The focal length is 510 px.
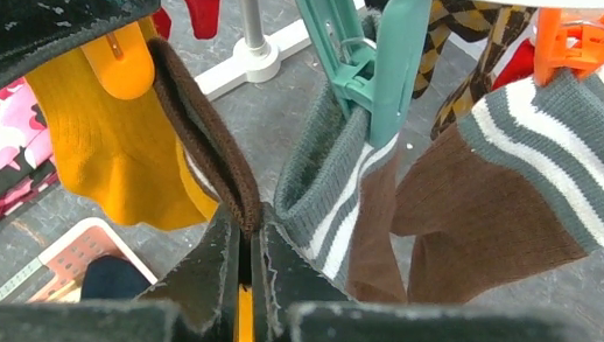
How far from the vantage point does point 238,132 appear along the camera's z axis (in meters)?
0.596

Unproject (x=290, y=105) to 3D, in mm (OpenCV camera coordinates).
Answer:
(-15, -80, 612)

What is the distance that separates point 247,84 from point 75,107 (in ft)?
1.615

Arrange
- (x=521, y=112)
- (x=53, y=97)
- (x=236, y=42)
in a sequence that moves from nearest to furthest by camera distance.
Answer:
(x=53, y=97), (x=521, y=112), (x=236, y=42)

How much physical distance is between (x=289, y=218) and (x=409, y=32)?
2.00 inches

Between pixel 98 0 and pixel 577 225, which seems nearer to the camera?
pixel 98 0

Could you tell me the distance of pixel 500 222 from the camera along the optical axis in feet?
0.730

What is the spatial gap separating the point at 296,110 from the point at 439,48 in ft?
0.598

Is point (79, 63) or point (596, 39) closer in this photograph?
point (79, 63)

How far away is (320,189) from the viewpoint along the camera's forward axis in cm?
12.6

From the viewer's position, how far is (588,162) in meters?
0.187

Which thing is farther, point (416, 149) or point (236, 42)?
point (236, 42)

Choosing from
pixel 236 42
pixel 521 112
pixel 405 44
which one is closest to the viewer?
pixel 405 44

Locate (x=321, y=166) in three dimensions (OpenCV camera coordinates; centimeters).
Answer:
(0.5, -0.1, 13.1)

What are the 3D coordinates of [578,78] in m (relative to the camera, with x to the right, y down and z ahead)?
(0.093, -0.031, 0.178)

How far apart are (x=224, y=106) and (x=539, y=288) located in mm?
390

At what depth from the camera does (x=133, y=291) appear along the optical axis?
47.2cm

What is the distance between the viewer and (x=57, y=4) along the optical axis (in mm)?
96

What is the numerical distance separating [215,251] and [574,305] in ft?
1.656

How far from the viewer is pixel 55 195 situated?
559mm

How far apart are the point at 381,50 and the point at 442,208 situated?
132 mm

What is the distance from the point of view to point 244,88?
624mm

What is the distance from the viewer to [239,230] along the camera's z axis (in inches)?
4.62
